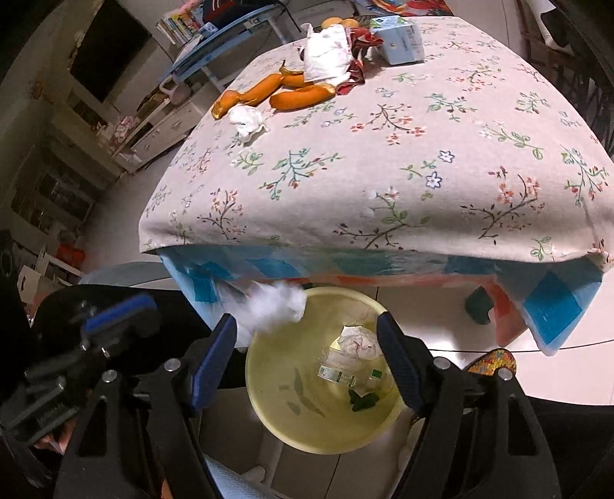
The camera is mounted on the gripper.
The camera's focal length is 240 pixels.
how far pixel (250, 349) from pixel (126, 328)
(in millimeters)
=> 230 mm
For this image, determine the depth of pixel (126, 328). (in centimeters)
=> 9.3 cm
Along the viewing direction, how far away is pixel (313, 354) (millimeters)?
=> 440 mm
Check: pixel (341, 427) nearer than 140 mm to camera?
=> no
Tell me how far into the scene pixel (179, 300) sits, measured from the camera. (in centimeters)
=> 32.1 cm
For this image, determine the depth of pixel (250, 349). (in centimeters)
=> 30.5 cm
